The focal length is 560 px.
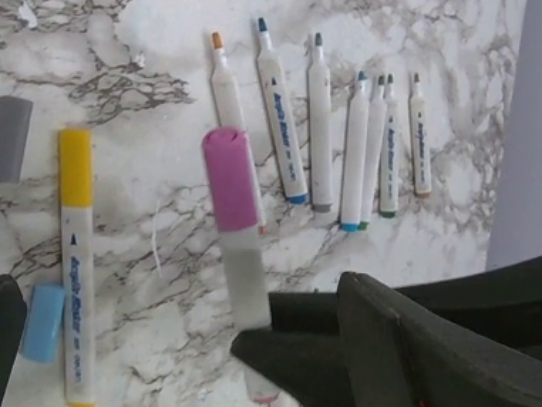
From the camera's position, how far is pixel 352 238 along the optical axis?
0.427 meters

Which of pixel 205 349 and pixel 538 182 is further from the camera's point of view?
pixel 538 182

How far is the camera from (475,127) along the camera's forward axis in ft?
2.035

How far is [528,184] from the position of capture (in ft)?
2.400

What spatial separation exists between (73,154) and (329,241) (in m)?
0.227

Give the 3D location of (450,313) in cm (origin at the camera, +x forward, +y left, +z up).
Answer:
(17.9, -5.5, -3.4)

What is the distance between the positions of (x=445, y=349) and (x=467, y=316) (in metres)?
0.088

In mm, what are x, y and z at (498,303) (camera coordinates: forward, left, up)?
(171, -66, -30)

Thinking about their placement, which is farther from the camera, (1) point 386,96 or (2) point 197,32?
(1) point 386,96

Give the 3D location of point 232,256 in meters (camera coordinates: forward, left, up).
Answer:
(0.175, 0.012, -0.017)

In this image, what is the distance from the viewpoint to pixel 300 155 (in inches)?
13.97

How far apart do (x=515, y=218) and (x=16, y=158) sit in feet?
2.231

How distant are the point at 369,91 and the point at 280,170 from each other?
117 mm

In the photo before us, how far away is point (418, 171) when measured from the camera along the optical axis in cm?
49.9

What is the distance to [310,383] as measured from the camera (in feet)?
0.618

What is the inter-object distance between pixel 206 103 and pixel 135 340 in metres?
0.122

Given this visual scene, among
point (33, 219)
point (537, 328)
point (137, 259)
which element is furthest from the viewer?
point (137, 259)

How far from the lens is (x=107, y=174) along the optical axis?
0.769ft

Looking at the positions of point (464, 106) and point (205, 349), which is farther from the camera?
point (464, 106)

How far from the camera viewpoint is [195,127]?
0.274m

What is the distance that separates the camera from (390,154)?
0.441 m

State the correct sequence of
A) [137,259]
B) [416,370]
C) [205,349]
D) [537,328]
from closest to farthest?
[416,370] < [537,328] < [137,259] < [205,349]

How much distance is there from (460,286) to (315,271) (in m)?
0.211
